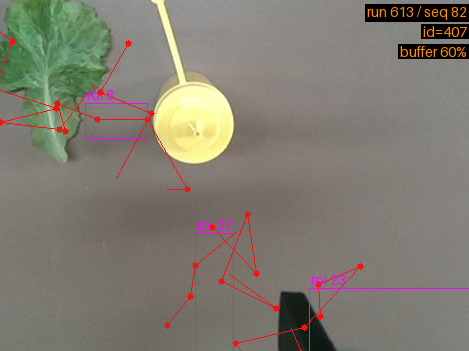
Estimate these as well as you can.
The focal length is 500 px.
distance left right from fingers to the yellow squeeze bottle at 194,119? Right: 3.0 cm.
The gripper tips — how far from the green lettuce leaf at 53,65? 39.0 cm.
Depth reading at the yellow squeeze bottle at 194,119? 37.3 cm.
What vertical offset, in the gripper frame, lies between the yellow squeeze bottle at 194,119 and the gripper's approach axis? Up: 3.8 cm.
